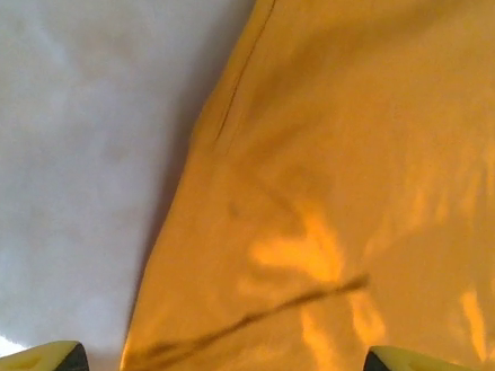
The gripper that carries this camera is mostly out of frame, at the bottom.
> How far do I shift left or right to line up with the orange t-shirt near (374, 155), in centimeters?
My estimate is 7.2 centimeters to the right.
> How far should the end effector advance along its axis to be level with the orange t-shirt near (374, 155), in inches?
About 5.3 inches, forward only.
